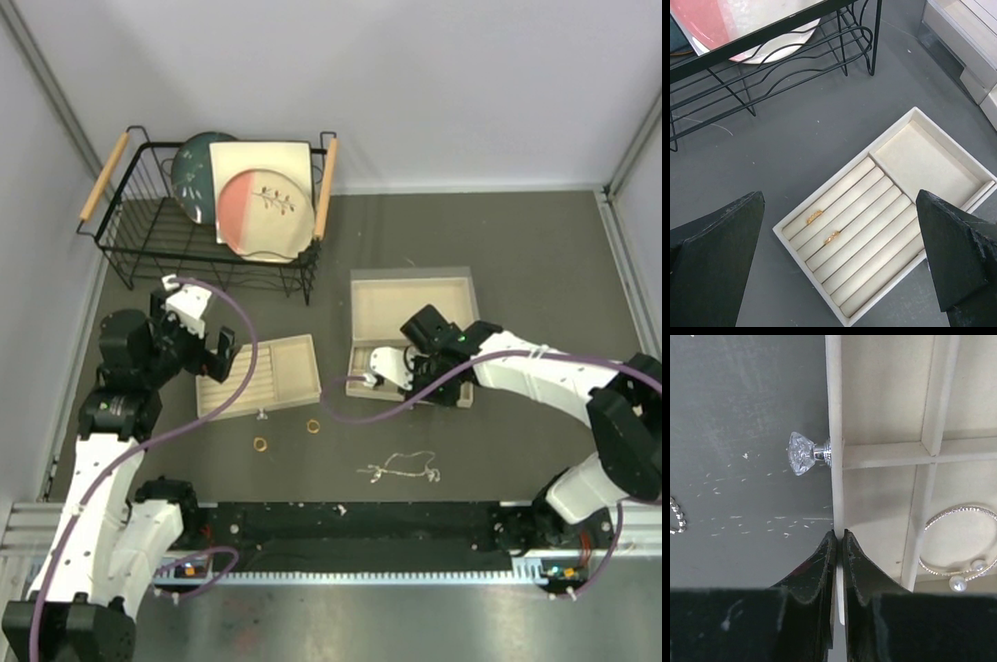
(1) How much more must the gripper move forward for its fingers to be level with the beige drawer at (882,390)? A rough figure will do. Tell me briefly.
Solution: I'd say 37 millimeters.
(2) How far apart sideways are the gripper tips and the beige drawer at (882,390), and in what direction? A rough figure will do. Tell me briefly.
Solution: Probably 20 millimeters right.
